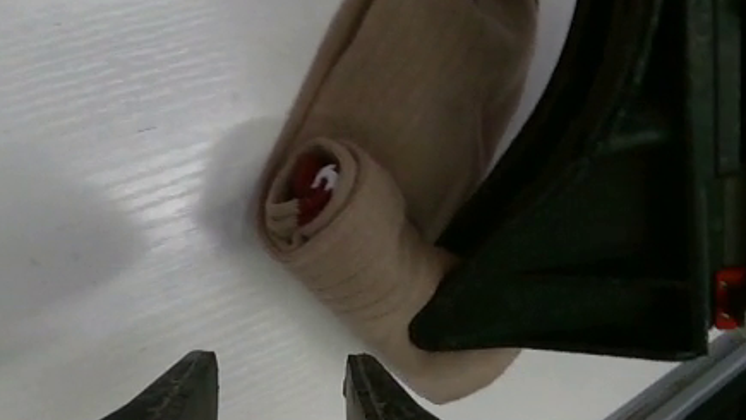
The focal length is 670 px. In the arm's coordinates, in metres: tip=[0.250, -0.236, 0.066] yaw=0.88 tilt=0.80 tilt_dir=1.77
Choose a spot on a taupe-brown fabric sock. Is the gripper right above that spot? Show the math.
Taupe-brown fabric sock: pixel (410, 93)
Spot straight below the gripper: (177, 297)
Error right in the picture ≈ 0.074 m
Error up in the picture ≈ 0.057 m
Picture right, in the arm's axes = (cos(yaw), sin(yaw)) = (cos(0.88), sin(0.88)) = (0.637, 0.771)
Picture up, in the arm's axes = (-sin(yaw), cos(yaw)) = (-0.771, 0.637)
Move = error right × picture right + error up × picture up = 0.074 × (0.637, 0.771) + 0.057 × (-0.771, 0.637) = (0.003, 0.093) m
New position = tip + move = (0.250, -0.236) + (0.003, 0.093) = (0.253, -0.143) m
Length of the move = √(0.003² + 0.093²) = 0.093 m
Lined up (within 0.02 m)? 0.093 ≥ 0.02, so no
